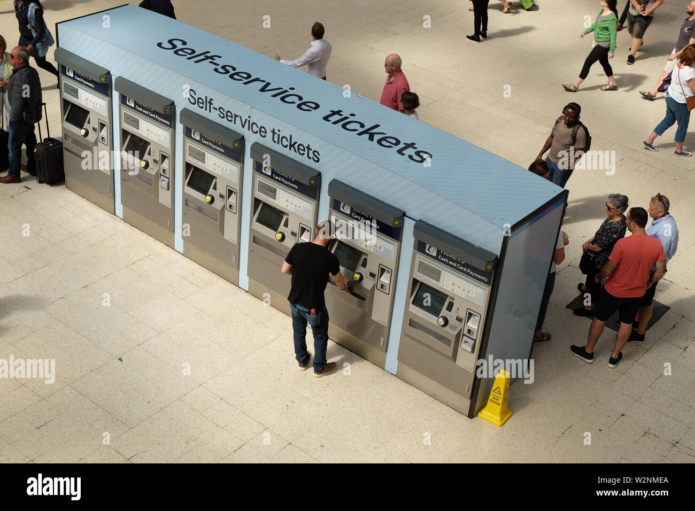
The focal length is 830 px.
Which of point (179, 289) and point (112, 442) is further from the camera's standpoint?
point (179, 289)

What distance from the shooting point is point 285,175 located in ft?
25.3

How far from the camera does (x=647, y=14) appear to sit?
14219 mm

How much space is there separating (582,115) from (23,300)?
8481 millimetres

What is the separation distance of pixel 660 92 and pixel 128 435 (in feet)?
33.1

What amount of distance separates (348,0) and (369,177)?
32.2ft

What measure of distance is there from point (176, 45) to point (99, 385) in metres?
3.74

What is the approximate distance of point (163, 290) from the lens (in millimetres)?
8695

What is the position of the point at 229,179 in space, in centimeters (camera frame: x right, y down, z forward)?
(-117, -75, 827)

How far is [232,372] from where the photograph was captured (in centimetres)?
772

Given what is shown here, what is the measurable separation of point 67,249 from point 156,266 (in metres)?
1.03

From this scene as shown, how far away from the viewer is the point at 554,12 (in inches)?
633

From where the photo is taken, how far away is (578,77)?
539 inches

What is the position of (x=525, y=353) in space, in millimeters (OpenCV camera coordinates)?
(1663, 913, 7797)

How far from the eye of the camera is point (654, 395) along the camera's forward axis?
7781 millimetres

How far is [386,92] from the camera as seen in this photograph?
984 cm

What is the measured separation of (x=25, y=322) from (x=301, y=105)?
134 inches

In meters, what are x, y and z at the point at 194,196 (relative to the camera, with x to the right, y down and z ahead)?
(-1.58, -0.61, 8.65)

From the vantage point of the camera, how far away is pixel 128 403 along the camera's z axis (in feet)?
23.9

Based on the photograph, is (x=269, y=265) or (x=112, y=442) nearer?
(x=112, y=442)
